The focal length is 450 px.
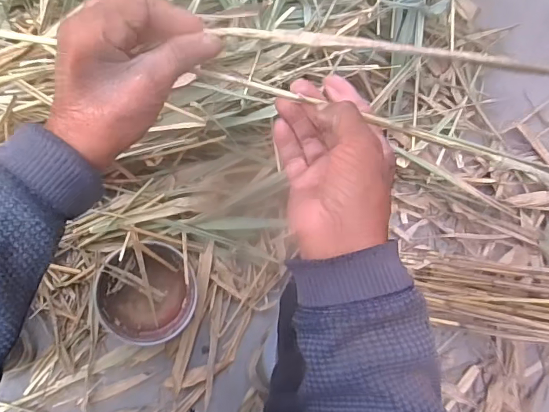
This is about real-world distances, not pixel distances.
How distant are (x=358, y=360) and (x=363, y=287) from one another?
0.148 feet

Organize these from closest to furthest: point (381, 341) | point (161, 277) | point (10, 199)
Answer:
point (10, 199) < point (381, 341) < point (161, 277)

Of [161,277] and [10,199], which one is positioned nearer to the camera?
[10,199]

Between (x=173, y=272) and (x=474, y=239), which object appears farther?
(x=474, y=239)

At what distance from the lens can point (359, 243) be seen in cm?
30.8

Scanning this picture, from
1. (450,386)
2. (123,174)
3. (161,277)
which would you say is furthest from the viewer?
(450,386)

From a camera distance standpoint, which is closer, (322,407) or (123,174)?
(322,407)

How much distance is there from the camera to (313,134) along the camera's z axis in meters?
0.376

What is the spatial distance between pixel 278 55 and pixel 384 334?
0.468m

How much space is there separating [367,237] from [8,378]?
0.679 metres

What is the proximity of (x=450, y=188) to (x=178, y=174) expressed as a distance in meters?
0.500

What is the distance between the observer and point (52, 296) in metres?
0.711

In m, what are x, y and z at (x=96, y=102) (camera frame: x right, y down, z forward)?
(-0.106, -0.061, 0.255)

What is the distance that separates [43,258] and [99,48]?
5.24 inches

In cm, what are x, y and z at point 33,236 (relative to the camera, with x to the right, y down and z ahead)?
(-14.5, 1.8, 25.6)

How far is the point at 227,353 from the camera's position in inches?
31.96

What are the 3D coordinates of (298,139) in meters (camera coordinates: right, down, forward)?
(0.018, -0.055, 0.375)

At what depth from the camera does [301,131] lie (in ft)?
1.217

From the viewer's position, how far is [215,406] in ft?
2.603

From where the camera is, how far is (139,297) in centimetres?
76.5

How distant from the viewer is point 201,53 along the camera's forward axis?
28.3 cm

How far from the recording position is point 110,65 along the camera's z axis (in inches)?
10.10

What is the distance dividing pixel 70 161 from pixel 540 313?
2.363 feet
